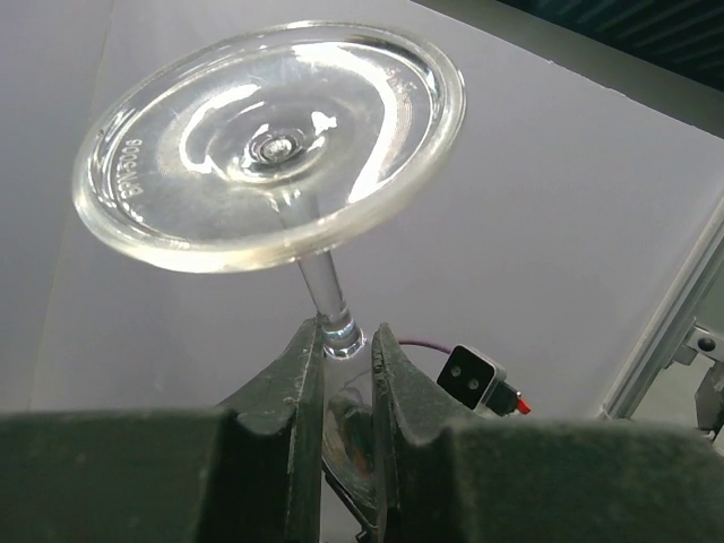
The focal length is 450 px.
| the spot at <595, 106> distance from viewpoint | 25.5 inches. |
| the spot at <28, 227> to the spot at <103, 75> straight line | 10.9 inches. |
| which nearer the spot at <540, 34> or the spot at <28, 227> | The spot at <28, 227>. |
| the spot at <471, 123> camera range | 25.8 inches. |
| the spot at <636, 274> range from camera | 28.6 inches. |
